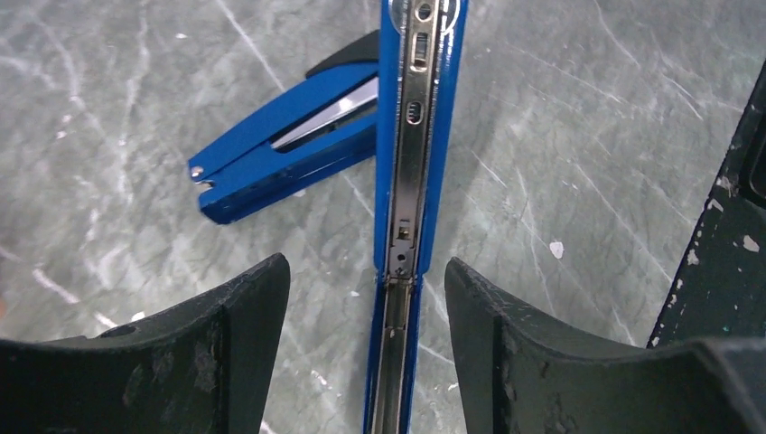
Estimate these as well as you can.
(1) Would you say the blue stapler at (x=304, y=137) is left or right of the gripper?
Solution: Hmm, left.
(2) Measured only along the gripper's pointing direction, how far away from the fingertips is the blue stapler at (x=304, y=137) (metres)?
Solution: Roughly 0.090 m ahead of the tips.
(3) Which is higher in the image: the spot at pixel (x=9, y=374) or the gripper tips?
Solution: The gripper tips are higher in the image.
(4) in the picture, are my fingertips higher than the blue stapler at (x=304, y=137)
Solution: No.
